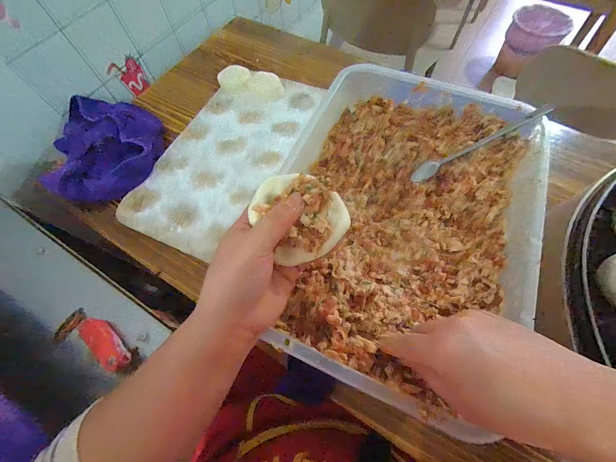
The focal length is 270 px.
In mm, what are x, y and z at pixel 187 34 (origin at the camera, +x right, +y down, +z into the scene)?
(-285, -465, 645)

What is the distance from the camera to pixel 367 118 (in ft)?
1.284

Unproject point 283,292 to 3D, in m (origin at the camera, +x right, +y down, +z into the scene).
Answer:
(-0.021, 0.052, 0.230)

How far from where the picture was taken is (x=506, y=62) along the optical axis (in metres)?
1.653

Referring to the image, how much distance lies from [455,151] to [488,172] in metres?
0.050

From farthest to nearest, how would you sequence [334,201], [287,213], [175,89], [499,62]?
[499,62] → [175,89] → [334,201] → [287,213]

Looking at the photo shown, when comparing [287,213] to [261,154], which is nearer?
[287,213]

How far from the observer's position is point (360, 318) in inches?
10.63

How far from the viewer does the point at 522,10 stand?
58.70 inches

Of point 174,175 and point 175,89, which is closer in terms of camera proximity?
point 174,175

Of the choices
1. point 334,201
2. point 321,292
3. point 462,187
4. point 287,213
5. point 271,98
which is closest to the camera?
point 287,213

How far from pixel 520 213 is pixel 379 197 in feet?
0.512

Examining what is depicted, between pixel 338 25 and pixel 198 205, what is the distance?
2.635ft

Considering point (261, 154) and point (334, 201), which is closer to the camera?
point (334, 201)

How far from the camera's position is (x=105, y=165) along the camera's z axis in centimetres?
44.5

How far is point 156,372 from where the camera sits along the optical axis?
207 millimetres

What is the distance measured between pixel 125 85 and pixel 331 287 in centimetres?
63.5

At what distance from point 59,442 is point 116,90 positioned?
62.3 centimetres

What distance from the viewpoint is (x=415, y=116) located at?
1.258 ft

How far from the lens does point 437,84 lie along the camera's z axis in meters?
0.367

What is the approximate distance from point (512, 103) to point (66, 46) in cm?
70.9

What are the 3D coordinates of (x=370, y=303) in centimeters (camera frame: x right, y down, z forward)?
(6.5, 7.5, 28.1)

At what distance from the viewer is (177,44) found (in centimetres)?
63.8
